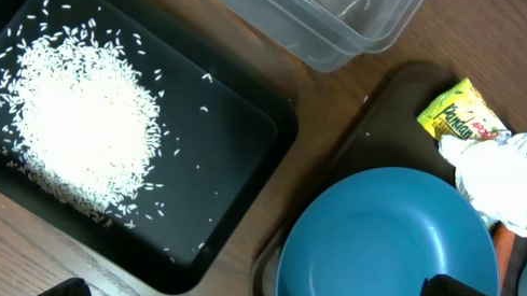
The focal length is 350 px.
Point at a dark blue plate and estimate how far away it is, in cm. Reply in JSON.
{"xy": [389, 230], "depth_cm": 34.0}
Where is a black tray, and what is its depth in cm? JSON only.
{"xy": [234, 139], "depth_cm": 32.5}
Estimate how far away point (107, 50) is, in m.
0.311
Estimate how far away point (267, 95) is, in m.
0.324
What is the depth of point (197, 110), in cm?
32.1
